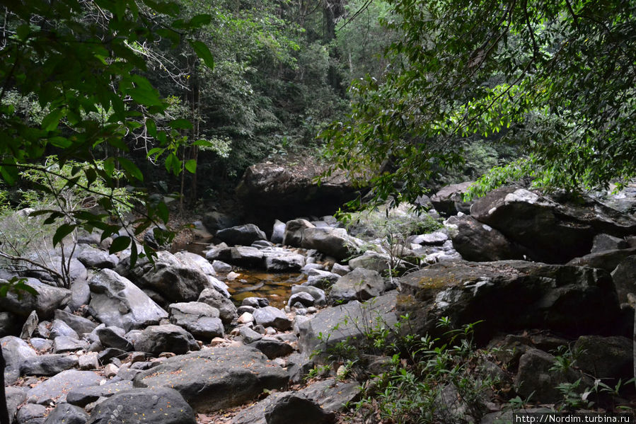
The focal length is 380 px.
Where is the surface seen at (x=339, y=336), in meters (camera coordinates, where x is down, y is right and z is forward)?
(1.37, 0.23, 4.18)

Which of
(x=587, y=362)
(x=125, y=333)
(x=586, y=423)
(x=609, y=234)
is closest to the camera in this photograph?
(x=586, y=423)

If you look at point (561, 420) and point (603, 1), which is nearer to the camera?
point (561, 420)

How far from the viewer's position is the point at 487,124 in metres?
3.64

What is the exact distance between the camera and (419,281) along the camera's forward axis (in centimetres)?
440

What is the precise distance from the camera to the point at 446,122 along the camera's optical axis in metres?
3.25

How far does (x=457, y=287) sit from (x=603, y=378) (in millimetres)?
1442

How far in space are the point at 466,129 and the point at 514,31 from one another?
116 centimetres

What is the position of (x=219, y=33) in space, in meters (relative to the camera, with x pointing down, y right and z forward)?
(-5.87, -3.24, 12.48)

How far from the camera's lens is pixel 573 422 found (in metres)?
2.08

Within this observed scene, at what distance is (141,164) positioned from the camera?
16.6 meters

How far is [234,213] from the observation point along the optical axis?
17.2 m

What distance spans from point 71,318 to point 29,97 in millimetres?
7570

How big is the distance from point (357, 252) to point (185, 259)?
4.13 meters

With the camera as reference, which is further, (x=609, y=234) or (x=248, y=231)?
(x=248, y=231)

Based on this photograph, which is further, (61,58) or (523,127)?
(523,127)

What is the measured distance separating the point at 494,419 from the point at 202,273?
6.66 m

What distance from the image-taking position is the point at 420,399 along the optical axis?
255 centimetres

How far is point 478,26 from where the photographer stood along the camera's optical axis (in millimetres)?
2766

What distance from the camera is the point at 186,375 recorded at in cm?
397

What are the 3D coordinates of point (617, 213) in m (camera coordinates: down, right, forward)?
(0.03, 5.81, 7.34)

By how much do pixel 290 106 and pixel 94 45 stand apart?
1949 cm

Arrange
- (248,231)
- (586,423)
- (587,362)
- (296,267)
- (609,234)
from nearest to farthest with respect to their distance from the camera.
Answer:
(586,423) < (587,362) < (609,234) < (296,267) < (248,231)
